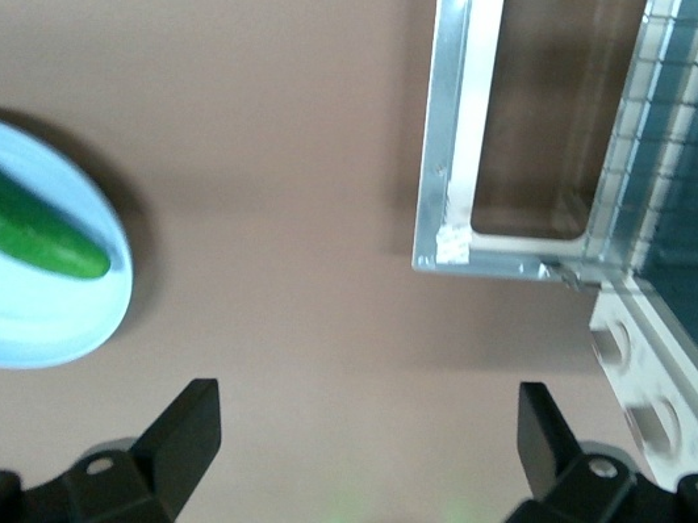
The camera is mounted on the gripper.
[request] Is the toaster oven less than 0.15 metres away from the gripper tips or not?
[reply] no
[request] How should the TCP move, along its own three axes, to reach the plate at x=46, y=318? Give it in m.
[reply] 0.304 left, 0.076 down, 0.265 forward
